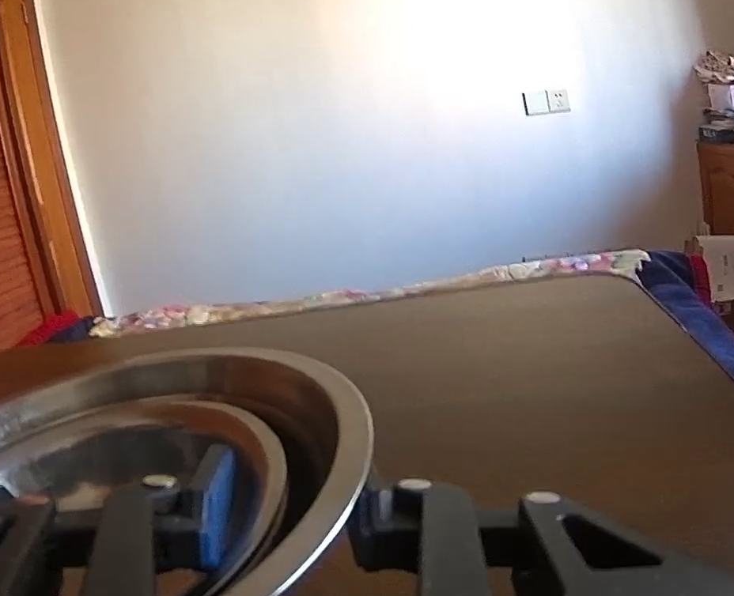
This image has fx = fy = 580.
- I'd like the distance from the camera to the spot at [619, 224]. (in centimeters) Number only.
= 203.3
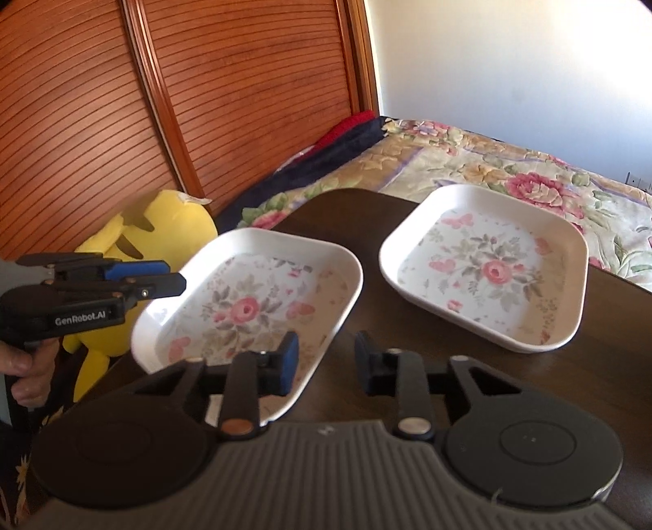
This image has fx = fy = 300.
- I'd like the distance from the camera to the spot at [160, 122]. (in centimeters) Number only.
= 53.6
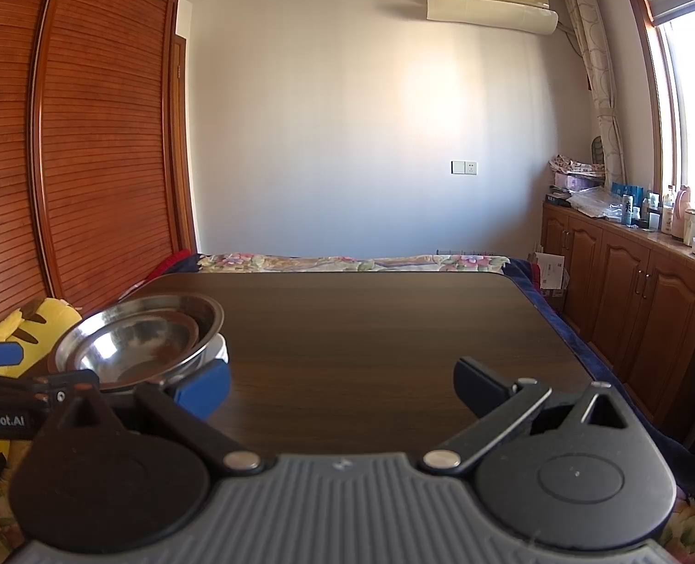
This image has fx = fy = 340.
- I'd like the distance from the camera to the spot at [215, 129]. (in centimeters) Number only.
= 212.9
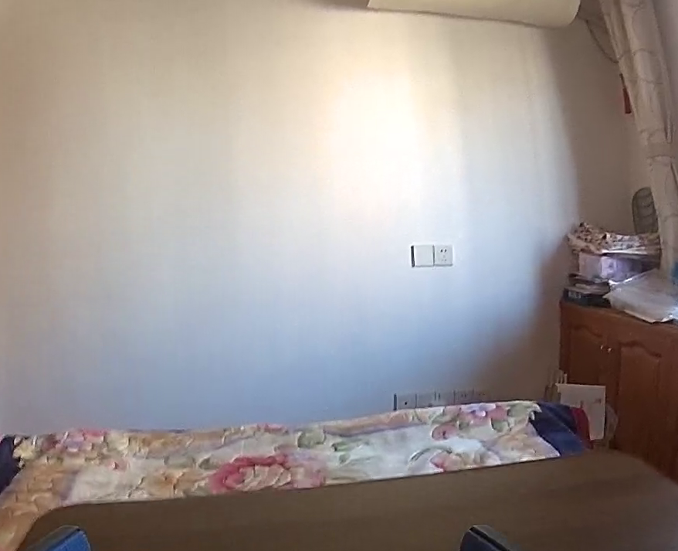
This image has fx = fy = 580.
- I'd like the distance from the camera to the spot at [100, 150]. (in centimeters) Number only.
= 209.0
